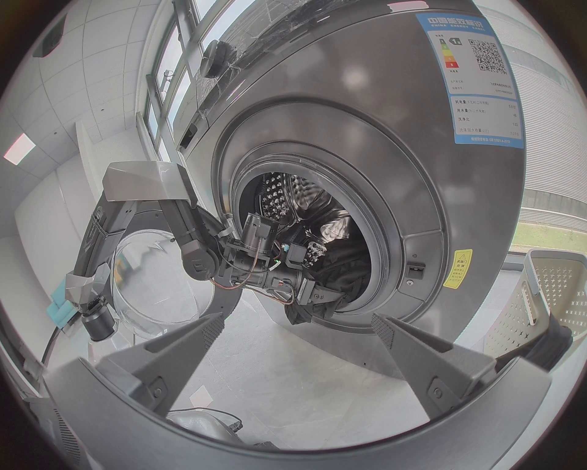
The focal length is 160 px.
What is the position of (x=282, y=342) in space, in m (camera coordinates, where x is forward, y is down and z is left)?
(0.579, 0.448, 0.048)

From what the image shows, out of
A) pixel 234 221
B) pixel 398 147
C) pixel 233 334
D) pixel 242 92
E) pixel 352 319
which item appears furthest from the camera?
pixel 233 334

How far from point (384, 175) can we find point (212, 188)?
35.4 centimetres

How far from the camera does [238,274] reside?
23.2 centimetres

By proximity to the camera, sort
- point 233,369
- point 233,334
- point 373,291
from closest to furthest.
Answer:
point 373,291 → point 233,369 → point 233,334

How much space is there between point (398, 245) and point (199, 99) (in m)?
0.37

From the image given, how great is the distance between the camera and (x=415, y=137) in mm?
94

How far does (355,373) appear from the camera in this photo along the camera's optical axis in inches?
15.46

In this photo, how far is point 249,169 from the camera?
0.24 metres

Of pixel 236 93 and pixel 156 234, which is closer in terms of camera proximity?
pixel 236 93

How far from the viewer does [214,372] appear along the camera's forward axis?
19.66 inches

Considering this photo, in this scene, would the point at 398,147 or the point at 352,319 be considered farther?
the point at 352,319

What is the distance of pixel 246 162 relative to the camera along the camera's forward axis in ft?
0.78

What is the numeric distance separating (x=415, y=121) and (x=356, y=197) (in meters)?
0.09

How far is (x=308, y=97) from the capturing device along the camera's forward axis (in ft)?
0.41

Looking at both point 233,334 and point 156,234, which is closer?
point 156,234

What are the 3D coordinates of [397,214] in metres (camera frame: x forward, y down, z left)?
(0.145, -0.020, -0.106)

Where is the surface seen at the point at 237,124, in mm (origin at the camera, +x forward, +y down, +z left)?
(194, -160, 81)

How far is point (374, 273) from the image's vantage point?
0.20m

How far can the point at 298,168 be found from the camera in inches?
7.21

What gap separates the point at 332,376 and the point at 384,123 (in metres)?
0.64

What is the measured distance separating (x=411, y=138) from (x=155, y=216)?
0.47 metres

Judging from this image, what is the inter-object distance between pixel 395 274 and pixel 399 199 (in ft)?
0.33
